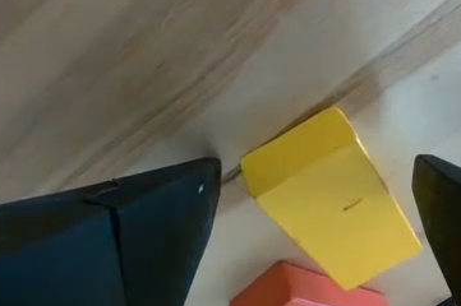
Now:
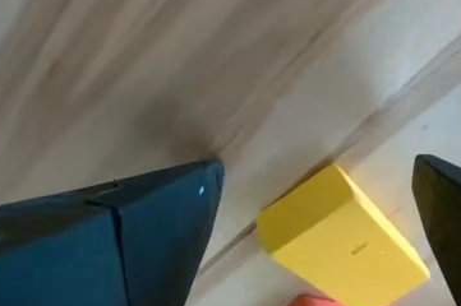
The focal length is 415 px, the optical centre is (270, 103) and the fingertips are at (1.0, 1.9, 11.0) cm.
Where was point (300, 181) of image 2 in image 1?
[294, 124]
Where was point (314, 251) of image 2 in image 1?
[303, 202]
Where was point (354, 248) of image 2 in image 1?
[347, 204]
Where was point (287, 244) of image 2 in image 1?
[275, 188]
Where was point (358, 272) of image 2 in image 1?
[349, 232]
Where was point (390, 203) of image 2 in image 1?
[386, 164]
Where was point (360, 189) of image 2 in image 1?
[359, 138]
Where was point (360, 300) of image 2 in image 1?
[347, 268]
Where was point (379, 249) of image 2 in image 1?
[374, 207]
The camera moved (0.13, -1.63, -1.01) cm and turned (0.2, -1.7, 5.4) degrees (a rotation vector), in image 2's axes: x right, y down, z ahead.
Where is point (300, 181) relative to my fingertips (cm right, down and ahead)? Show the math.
In image 1: (294, 124)
Lens distortion: small
Corrected for the turn = (294, 124) rotated by (-0.2, 1.7, -5.4) degrees = (308, 123)
Shift in y = 123 − 181 = -58 px
Pixels from centre = 123 − 103 = 20 px
Depth = (focal length × move down − pixels from centre × move ahead) / shift = (415 × (-1.63) − 20 × (-1.01)) / (-58) = (-676.45 − (-20.2)) / (-58) = -656.25 / (-58) = 11.3 cm
Right of the camera = (x − centre x) × depth / focal length = (300 − 270) × 11.3 / 415 = 0.8 cm
Down from the camera = (y − centre y) × depth / focal length = (181 − 103) × 11.3 / 415 = 2.1 cm
Offset = (right, down, depth) − fingertips = (0.8, 2.1, 11.3) − (1.0, 1.9, 11.0) = (-0.2, 0.2, 0.3) cm
Would closing now pinch that exact spot? yes
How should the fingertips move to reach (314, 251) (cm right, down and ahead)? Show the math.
In image 1: (303, 202)
Lens distortion: small
Corrected for the turn = (303, 202) rotated by (-0.2, 1.7, -5.4) degrees = (325, 200)
Shift in y = 200 − 251 = -51 px
Pixels from centre = 200 − 103 = 97 px
Depth = (focal length × move down − pixels from centre × move ahead) / shift = (415 × (-1.63) − 97 × (-1.01)) / (-51) = (-676.45 − (-97.97)) / (-51) = -578.48 / (-51) = 11.3 cm
Right of the camera = (x − centre x) × depth / focal length = (314 − 270) × 11.3 / 415 = 1.2 cm
Down from the camera = (y − centre y) × depth / focal length = (251 − 103) × 11.3 / 415 = 4.0 cm
Offset = (right, down, depth) − fingertips = (1.2, 4.0, 11.3) − (1.0, 1.9, 11.0) = (0.2, 2.1, 0.3) cm
Would closing now pinch that exact spot? no
